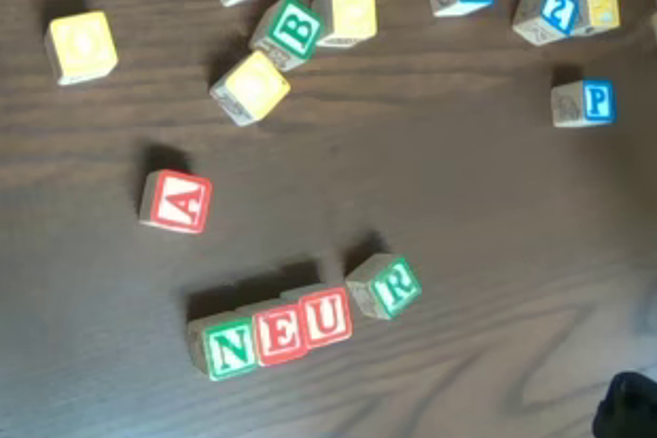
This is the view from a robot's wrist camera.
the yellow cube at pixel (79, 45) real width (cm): 3.3
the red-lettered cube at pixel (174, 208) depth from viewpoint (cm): 37.4
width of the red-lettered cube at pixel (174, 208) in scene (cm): 3.5
